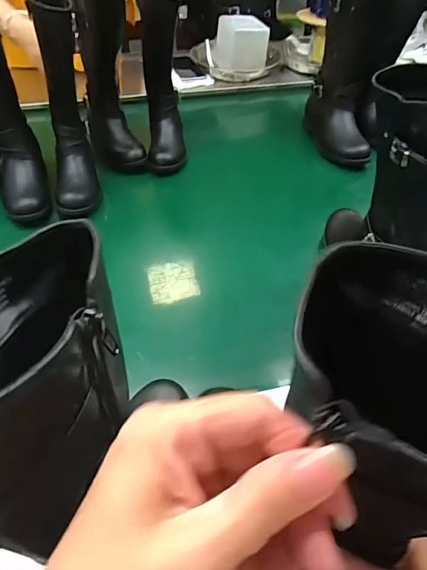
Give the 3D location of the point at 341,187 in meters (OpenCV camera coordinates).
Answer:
(0.272, -0.209, 0.885)

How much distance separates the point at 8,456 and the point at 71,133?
662 millimetres

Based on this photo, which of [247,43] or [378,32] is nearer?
[378,32]

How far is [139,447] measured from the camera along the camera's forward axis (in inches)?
5.65

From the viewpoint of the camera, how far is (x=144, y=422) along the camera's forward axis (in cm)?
14.9

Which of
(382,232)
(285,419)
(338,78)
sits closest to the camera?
(285,419)

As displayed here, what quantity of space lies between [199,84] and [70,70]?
19.45 inches

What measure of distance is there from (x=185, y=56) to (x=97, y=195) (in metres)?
0.612

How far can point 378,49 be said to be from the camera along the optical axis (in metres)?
0.780

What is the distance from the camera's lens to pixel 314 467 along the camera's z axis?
0.136 metres

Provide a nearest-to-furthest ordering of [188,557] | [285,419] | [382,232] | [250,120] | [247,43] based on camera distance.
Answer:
[188,557], [285,419], [382,232], [247,43], [250,120]

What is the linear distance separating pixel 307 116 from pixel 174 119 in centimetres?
30.6

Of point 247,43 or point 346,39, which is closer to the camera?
point 346,39

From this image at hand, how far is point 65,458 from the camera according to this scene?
0.184 metres

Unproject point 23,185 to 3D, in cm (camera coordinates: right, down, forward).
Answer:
(-33.3, -17.4, 72.7)

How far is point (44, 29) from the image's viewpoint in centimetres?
62.4

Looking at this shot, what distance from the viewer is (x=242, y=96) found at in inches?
48.07

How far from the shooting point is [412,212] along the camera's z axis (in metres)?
0.493

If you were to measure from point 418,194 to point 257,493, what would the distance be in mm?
437

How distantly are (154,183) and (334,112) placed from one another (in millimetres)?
402

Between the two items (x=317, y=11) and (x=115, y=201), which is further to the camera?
(x=317, y=11)

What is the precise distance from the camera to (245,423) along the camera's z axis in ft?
0.489

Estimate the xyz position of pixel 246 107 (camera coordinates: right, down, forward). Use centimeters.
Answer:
(9.9, -52.9, 124.3)
